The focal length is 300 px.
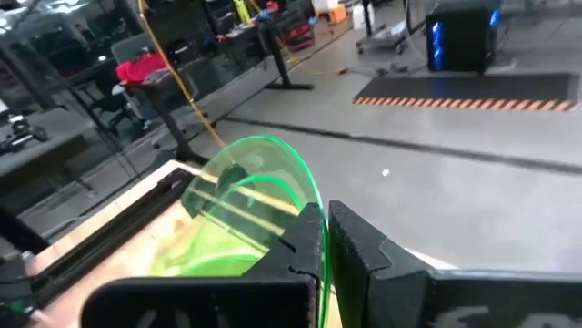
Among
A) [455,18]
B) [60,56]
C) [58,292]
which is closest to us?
[58,292]

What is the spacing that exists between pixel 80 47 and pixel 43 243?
2484mm

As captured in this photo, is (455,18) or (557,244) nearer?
(557,244)

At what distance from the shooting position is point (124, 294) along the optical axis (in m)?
0.04

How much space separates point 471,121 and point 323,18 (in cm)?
307.0

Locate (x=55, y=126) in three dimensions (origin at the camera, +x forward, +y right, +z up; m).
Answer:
(0.770, -0.639, 0.101)

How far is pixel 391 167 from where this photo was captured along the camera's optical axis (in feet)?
5.43

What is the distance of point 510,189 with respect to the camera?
1.30 metres

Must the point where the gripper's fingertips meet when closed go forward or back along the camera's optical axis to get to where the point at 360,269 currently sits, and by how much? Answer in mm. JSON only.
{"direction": "back", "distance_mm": 45}

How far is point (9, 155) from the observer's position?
67.4 cm

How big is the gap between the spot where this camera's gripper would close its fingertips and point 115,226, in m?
0.57

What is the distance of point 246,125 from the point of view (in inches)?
105.16

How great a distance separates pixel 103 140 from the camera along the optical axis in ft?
9.70

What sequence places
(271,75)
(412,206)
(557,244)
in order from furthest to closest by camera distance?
(271,75) > (412,206) > (557,244)

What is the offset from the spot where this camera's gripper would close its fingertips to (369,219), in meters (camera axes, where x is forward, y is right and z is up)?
(1.299, 0.338, -0.242)

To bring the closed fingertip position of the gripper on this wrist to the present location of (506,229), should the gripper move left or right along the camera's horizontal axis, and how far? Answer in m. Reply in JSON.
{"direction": "right", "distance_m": 0.819}

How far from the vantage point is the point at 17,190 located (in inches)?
25.67

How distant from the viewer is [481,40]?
2.14m

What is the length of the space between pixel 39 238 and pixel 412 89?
7.810ft

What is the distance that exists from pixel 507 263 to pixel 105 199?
2632mm

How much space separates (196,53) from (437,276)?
2.22 metres

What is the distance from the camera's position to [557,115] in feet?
5.24

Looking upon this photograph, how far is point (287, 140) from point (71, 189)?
2.08m

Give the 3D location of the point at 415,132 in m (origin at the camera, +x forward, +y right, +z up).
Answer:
(1.851, 0.745, 0.201)

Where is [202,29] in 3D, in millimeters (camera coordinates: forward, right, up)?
(1977, -637, 909)

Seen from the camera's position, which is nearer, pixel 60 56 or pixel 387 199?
pixel 387 199

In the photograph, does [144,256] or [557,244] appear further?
[557,244]
